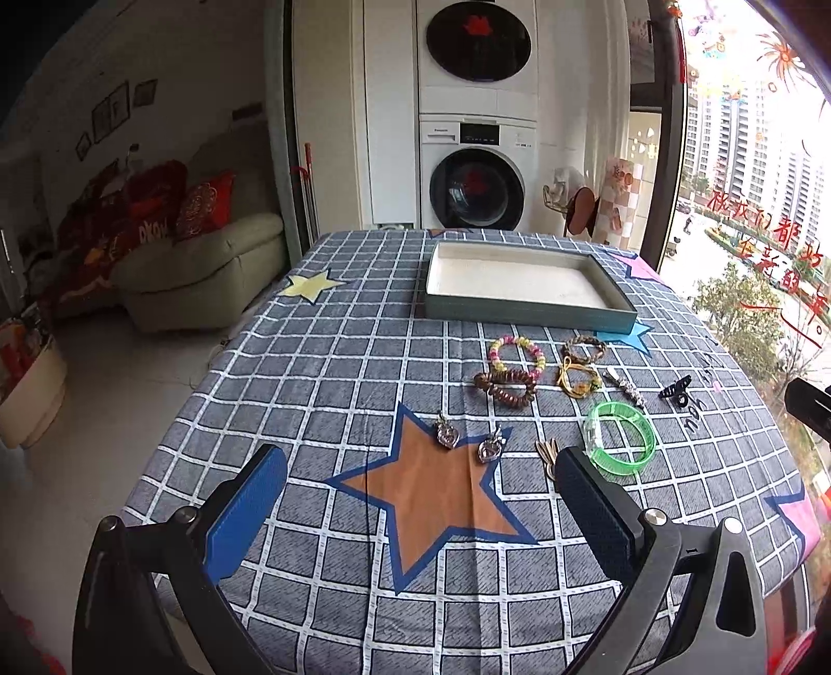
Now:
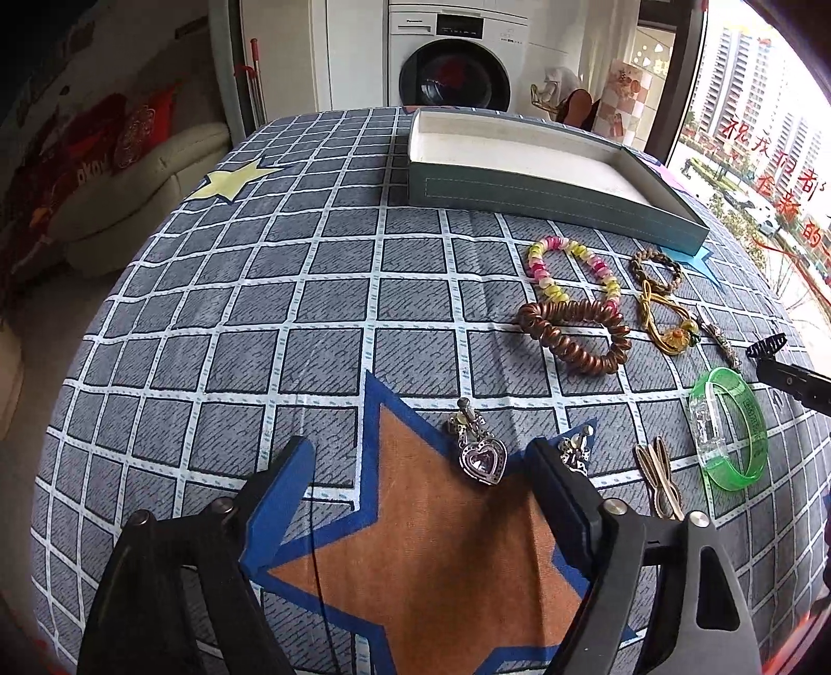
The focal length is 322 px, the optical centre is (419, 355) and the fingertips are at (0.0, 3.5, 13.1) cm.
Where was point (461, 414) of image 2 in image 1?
[441, 420]
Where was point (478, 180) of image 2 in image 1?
[468, 304]
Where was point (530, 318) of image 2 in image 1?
[480, 381]
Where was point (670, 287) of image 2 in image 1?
[591, 359]
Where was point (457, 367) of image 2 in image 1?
[441, 401]
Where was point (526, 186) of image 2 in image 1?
[500, 305]
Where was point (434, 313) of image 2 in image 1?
[433, 378]
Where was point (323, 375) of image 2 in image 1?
[377, 402]
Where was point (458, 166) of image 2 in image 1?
[456, 296]
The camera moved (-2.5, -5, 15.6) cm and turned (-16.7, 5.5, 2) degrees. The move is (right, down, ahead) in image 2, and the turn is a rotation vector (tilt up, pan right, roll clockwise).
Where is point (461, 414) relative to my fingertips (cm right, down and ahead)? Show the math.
Match in image 1: (441, 420)
Lens distortion: small
With the camera's turn undone = (441, 420) rotated by (16.7, -5.5, -2) degrees = (410, 325)
Disparity in y = 325 - 414 = -89 px
Pixels from centre = 325 - 355 = -30 px
Depth = (focal length × move down - pixels from centre × move ahead) / disparity = (322 × (-5) - (-30) × 15.6) / (-89) = (-1610 - (-468)) / (-89) = -1142 / (-89) = 12.8 cm
Right of the camera = (x - centre x) × depth / focal length = (461 - 419) × 12.8 / 322 = 1.7 cm
Down from the camera = (y - centre y) × depth / focal length = (414 - 355) × 12.8 / 322 = 2.3 cm
From the fingertips = (right, down, depth) - fingertips = (1.7, 2.3, 12.8) - (0.0, 3.5, 13.1) = (1.7, -1.2, -0.3) cm
If I closed now, would that point be between the fingertips? maybe
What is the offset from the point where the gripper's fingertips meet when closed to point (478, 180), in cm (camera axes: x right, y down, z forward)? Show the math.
Match in image 1: (468, 304)
Lens distortion: too large to triangulate
Depth by eye ≈ 20.1 cm
Right of the camera ≈ 4.2 cm
Down from the camera ≈ -12.4 cm
From the fingertips = (right, down, depth) - fingertips = (4.2, -12.4, 20.1) - (0.0, 3.5, 13.1) = (4.2, -15.9, 7.0) cm
If I closed now, would that point be between the fingertips? no
